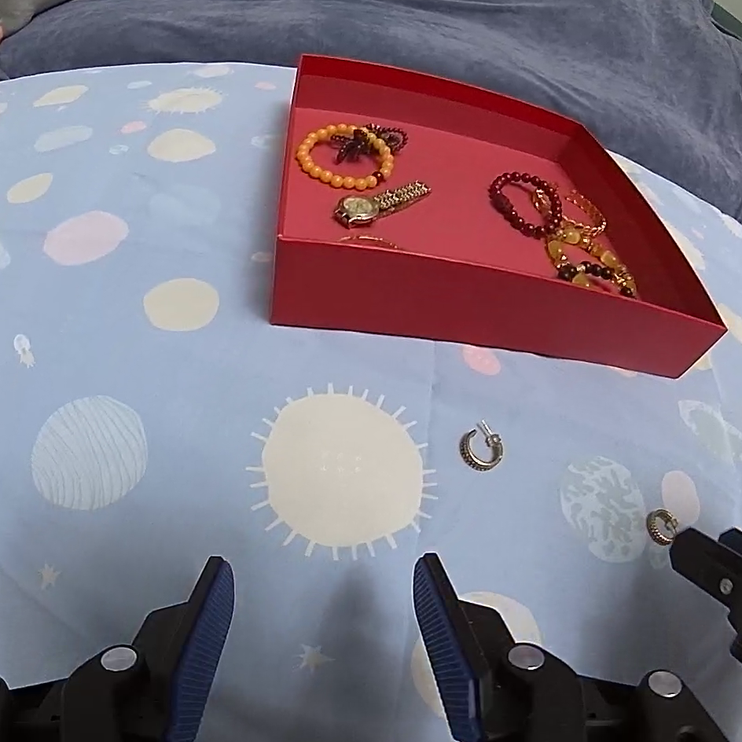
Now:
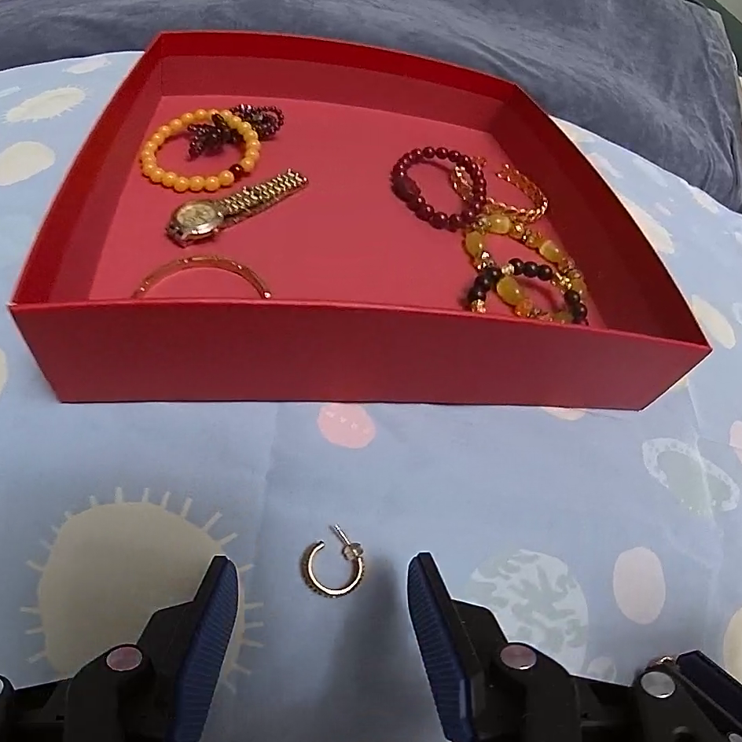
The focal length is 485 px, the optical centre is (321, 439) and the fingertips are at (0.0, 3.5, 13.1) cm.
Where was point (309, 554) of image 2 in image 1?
[466, 438]
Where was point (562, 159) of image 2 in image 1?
[616, 188]
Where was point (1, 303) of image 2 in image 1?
[199, 250]
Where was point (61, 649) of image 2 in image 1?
[283, 499]
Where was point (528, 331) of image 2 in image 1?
[600, 301]
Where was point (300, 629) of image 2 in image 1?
[463, 490]
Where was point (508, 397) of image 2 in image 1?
[584, 355]
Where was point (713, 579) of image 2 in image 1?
[736, 508]
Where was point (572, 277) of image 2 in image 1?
[626, 279]
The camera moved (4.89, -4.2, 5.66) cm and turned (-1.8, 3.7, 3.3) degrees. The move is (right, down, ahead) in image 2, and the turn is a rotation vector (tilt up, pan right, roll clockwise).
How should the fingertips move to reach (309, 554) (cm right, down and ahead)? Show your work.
Match in image 1: (466, 438)
Lens distortion: small
Without the rotation = (466, 438) rotated by (1.8, -3.7, -3.3) degrees = (432, 416)
Parallax in y = 416 − 554 = -138 px
Pixels from centre = 416 − 439 = -23 px
Depth = (focal length × move down − pixels from centre × move ahead) ÷ parallax = (485 × (-4.2) − (-23) × 5.66) ÷ (-138) = (-2037 − (-130.18)) ÷ (-138) = -1906.82 ÷ (-138) = 13.8 cm
Right of the camera = (x − centre x) × depth ÷ focal length = (309 − 321) × 13.8 ÷ 485 = -0.3 cm
Down from the camera = (y − centre y) × depth ÷ focal length = (554 − 439) × 13.8 ÷ 485 = 3.3 cm
Offset = (right, down, depth) − fingertips = (-0.3, 3.3, 13.8) − (0.0, 3.5, 13.1) = (-0.3, -0.2, 0.7) cm
If I closed now, would that point be between the fingertips? maybe
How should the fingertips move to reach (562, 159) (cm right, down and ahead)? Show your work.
Match in image 1: (616, 188)
Lens distortion: too large to triangulate
Depth by eye ≈ 22.1 cm
Right of the camera ≈ 14.0 cm
Down from the camera ≈ -16.2 cm
Offset = (right, down, depth) − fingertips = (14.0, -16.2, 22.1) − (0.0, 3.5, 13.1) = (14.0, -19.7, 9.0) cm
If I closed now, would that point be between the fingertips? no
